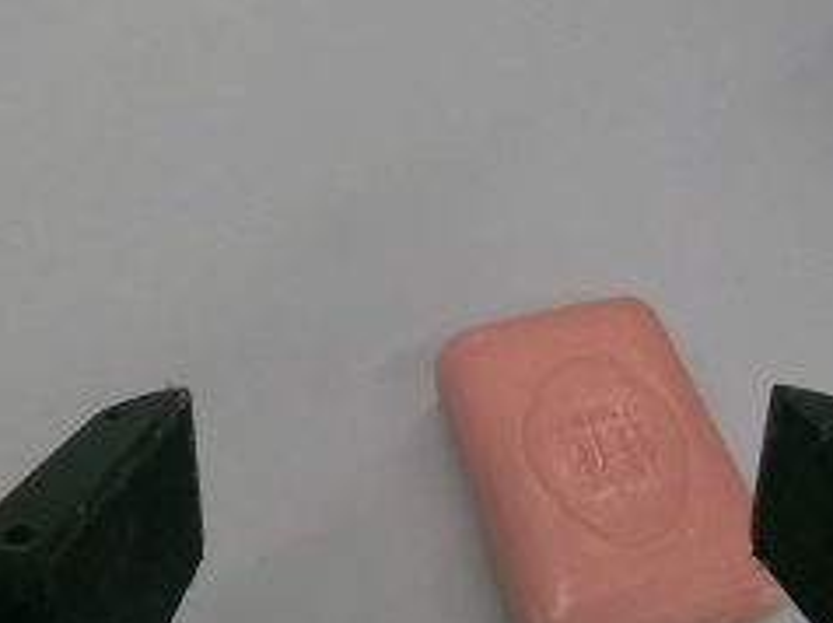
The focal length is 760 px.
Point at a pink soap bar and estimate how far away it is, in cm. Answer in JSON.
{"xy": [607, 484], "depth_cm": 15.2}
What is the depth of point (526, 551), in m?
0.148
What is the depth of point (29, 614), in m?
0.064
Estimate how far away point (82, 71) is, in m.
0.260
